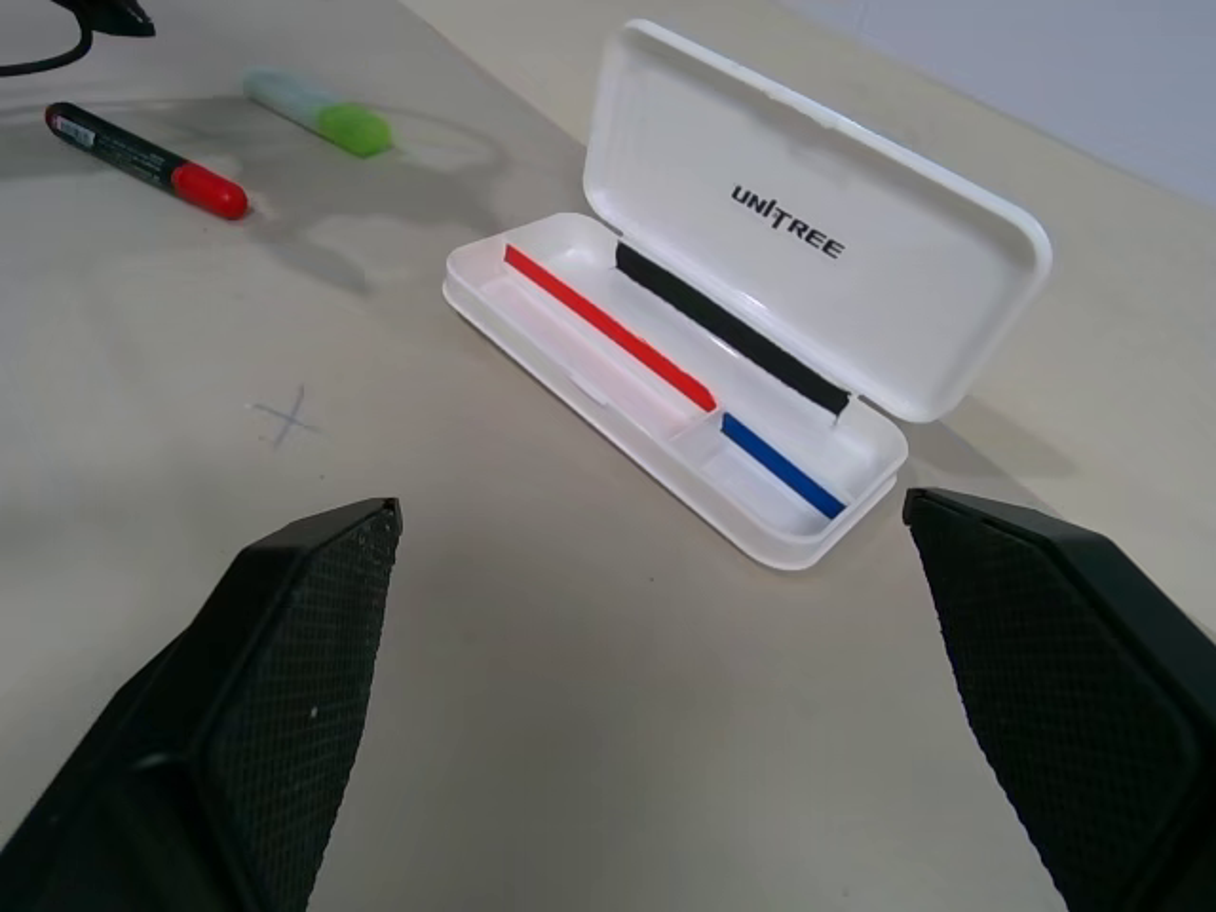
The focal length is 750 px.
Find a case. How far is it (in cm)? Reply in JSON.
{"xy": [884, 270], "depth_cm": 28.9}
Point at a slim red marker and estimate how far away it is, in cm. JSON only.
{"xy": [517, 257], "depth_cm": 34.0}
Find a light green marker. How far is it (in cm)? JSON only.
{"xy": [348, 124], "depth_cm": 40.8}
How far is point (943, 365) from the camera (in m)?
0.291
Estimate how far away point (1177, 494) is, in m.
0.307
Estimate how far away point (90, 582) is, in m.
0.216
